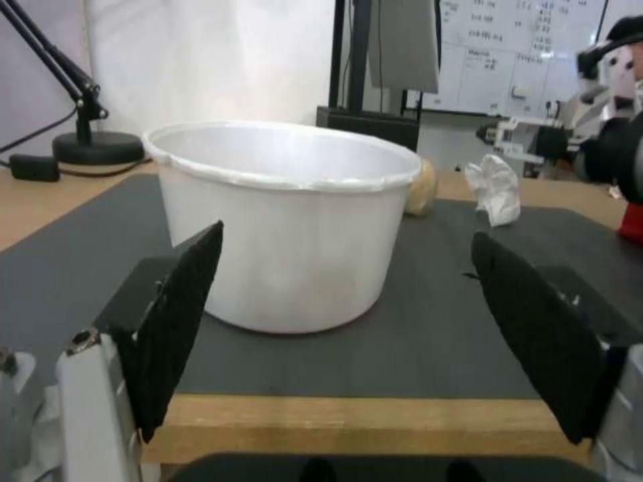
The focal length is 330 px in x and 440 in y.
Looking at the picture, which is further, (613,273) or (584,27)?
(584,27)

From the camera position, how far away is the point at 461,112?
2717 millimetres

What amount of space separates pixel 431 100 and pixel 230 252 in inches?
110.41

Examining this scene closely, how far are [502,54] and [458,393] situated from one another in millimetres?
3076

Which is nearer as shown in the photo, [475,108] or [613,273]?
[613,273]

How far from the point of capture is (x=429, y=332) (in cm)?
24.9

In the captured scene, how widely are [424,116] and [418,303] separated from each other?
2.89 metres

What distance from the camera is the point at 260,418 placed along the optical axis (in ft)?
0.58

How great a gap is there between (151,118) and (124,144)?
0.768ft

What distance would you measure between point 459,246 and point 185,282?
362 mm

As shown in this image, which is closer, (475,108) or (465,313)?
(465,313)

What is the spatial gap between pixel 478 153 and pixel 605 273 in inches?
117.12

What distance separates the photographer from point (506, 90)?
106.91 inches

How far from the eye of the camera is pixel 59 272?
252 millimetres

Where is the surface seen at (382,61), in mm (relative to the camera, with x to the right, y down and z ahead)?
(359, -792, 1885)

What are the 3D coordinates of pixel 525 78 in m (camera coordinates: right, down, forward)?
(1.731, -1.042, 2.715)

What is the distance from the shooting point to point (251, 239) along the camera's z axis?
0.19 m

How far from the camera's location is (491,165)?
49.0 cm

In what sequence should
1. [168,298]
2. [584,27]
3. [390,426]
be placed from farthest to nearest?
[584,27]
[390,426]
[168,298]

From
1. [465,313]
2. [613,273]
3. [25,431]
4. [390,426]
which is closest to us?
[25,431]

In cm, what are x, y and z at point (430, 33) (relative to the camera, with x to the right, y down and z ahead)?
(52.8, -76.0, 155.5)

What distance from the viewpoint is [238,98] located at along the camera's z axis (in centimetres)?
76.8

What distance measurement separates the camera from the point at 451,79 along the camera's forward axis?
2.65 m
